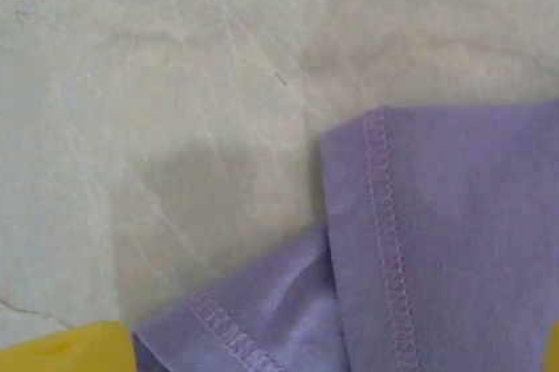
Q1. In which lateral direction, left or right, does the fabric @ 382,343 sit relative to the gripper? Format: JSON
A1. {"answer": "right"}

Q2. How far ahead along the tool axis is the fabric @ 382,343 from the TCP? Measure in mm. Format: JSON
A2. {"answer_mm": 49}

